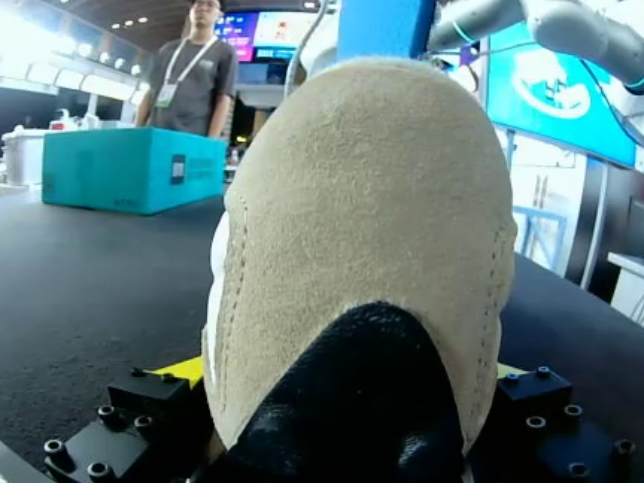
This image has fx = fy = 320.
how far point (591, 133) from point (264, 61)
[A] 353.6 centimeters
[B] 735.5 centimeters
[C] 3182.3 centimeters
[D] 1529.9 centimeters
B
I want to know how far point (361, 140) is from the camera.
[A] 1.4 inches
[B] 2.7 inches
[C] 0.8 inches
B
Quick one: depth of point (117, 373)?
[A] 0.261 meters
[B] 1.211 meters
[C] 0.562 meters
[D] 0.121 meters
D
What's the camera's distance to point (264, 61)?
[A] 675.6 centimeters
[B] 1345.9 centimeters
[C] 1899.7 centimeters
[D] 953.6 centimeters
A
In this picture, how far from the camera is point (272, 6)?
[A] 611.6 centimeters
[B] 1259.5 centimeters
A
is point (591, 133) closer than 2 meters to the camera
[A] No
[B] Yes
B
